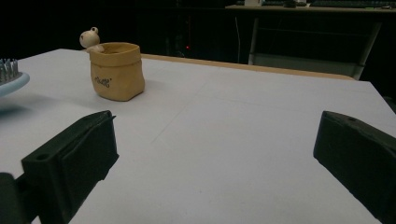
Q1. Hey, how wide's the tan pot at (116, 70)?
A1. About 7.7cm.

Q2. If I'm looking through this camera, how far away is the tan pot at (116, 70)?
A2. About 29.5cm.

